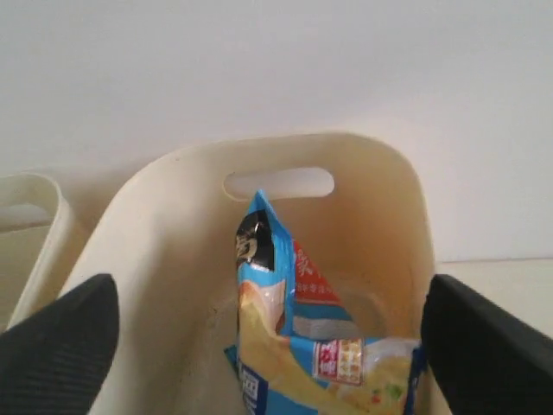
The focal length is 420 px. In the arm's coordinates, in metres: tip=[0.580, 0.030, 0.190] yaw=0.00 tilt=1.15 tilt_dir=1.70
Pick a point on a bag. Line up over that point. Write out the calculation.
Bag: pixel (286, 336)
Where the gripper would land: (319, 395)
Error right in the picture ≈ -0.011 m
Error up in the picture ≈ 0.021 m
Picture right, in the arm's axes = (cos(yaw), sin(yaw)) = (cos(0.00), sin(0.00)) = (1.000, 0.000)
Picture up, in the arm's axes = (-sin(yaw), cos(yaw)) = (0.000, 1.000)
Move = error right * picture right + error up * picture up = -0.011 * (1.000, 0.000) + 0.021 * (0.000, 1.000) = (-0.011, 0.021) m
Goal = tip + move = (0.580, 0.030) + (-0.011, 0.021) = (0.569, 0.051) m
Distance to move = sqrt((-0.011)^2 + 0.021^2) = 0.024 m
Lined up to begin with (within 0.02 m)? 0.024 >= 0.02, so no
